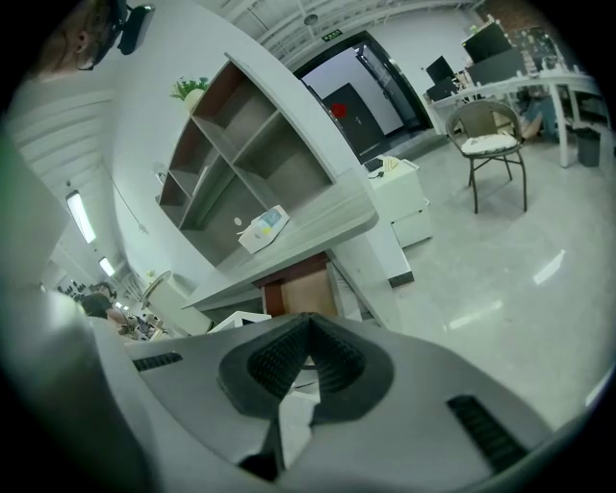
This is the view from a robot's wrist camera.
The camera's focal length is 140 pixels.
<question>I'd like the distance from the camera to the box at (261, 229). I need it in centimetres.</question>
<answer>~29.5cm</answer>
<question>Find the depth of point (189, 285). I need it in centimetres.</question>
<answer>~137.2cm</answer>
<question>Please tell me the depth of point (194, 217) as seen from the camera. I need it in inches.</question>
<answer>~27.6in</answer>
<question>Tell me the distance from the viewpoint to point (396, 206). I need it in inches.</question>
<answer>~28.4in</answer>
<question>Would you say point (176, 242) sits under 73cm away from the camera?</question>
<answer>no</answer>
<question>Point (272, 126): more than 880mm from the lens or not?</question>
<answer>no</answer>
